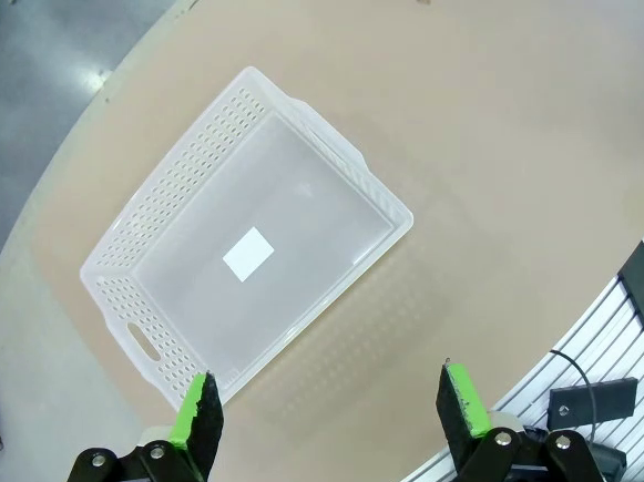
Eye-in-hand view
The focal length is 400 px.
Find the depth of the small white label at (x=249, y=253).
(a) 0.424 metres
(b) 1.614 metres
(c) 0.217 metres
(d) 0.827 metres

(a) 0.424 metres

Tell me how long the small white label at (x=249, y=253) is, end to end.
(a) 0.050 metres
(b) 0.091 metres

(a) 0.050 metres

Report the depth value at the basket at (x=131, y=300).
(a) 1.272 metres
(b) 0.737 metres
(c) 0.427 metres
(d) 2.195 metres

(c) 0.427 metres

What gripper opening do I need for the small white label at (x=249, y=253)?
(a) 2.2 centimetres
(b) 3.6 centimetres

(b) 3.6 centimetres

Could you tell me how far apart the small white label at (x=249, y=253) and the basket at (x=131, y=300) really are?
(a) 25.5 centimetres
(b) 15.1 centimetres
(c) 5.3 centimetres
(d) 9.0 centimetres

(b) 15.1 centimetres

